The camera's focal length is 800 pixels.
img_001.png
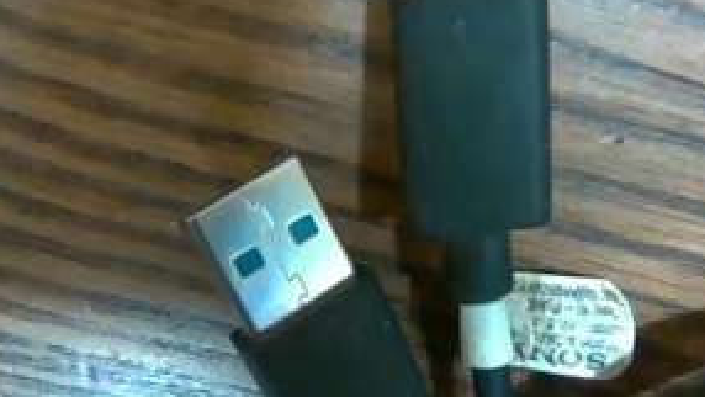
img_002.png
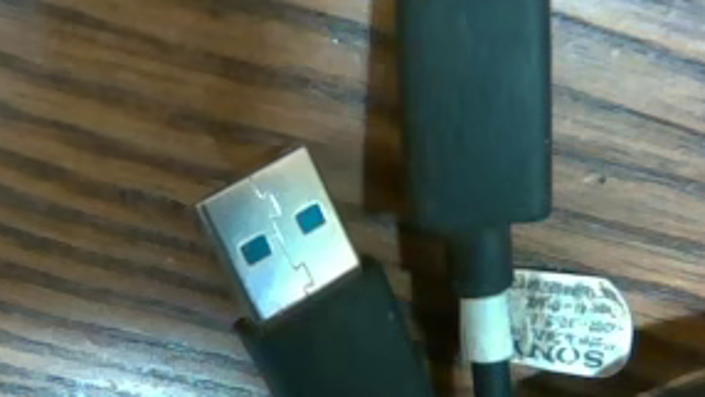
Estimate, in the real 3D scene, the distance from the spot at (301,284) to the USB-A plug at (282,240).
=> The straight-line distance between the spot at (301,284) and the USB-A plug at (282,240) is 0.2 inches.
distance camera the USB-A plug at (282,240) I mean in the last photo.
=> From the lens, the USB-A plug at (282,240) is about 3.0 inches away.
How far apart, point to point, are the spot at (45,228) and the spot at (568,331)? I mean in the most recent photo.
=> Between the spot at (45,228) and the spot at (568,331), the distance is 2.1 inches.
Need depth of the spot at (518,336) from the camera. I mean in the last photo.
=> The distance between the lens and the spot at (518,336) is 3.3 inches.
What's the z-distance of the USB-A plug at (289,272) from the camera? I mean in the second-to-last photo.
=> From the lens, the USB-A plug at (289,272) is about 3.0 inches away.
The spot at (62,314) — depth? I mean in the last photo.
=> The spot at (62,314) has a depth from the camera of 3.1 inches.
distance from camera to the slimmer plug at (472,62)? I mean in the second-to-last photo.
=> From the lens, the slimmer plug at (472,62) is about 2.9 inches away.
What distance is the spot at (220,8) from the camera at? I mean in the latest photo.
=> Relative to the camera, the spot at (220,8) sits at a depth of 2.9 inches.
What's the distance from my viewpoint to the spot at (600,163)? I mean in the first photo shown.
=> The spot at (600,163) lies at roughly 3.2 inches from the camera.
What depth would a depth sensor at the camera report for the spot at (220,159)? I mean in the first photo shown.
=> Along the camera's viewing axis, the spot at (220,159) is 3.0 inches out.
